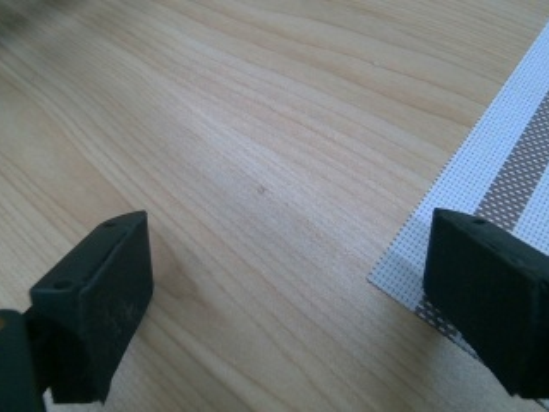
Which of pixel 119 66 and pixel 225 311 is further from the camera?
pixel 119 66

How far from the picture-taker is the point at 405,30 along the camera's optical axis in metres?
0.16

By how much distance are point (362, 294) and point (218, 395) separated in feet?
0.15

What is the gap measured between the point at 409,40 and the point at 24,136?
0.15 metres

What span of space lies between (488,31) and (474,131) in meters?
0.06

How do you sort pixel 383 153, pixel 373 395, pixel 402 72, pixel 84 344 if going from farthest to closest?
1. pixel 402 72
2. pixel 383 153
3. pixel 373 395
4. pixel 84 344

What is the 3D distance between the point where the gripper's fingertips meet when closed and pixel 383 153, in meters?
0.04

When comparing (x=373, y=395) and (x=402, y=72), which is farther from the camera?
(x=402, y=72)

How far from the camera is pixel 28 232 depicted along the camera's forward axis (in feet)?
0.35

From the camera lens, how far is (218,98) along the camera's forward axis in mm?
135

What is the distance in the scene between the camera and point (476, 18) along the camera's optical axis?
16.6cm

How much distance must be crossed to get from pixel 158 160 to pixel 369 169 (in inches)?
2.71

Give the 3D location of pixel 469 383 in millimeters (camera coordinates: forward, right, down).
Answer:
(93, 47, 43)

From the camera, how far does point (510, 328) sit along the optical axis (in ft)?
0.21

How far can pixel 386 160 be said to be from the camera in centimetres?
12.5

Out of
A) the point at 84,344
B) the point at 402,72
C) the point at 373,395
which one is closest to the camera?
the point at 84,344

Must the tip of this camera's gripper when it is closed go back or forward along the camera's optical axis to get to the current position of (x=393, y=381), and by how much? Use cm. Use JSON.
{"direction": "back", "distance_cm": 2.1}

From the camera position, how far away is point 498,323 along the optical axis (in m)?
0.07

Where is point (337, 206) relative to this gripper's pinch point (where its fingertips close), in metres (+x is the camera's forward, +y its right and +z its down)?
(0.003, 0.016, -0.006)

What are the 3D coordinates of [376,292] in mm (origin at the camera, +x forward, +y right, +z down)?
(103, 28, 24)

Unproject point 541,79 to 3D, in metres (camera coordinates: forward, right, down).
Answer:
(0.148, 0.103, -0.049)

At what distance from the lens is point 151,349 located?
0.302ft

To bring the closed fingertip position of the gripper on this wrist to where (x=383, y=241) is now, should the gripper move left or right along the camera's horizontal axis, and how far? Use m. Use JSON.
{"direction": "right", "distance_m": 0.028}

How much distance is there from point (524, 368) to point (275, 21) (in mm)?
149

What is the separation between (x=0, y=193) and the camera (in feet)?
0.36

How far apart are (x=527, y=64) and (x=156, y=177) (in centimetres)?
15.0

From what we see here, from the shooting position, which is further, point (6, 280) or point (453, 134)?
point (453, 134)
